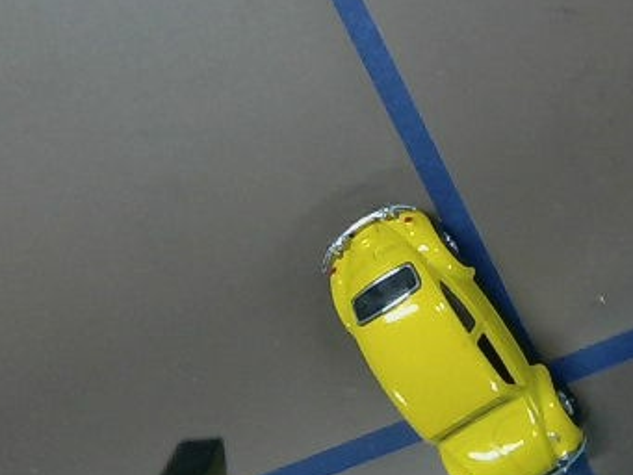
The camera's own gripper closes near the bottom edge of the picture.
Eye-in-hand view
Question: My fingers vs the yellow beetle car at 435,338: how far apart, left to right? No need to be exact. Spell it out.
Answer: Seven millimetres left.

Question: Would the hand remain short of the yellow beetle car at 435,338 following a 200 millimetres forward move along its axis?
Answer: No.

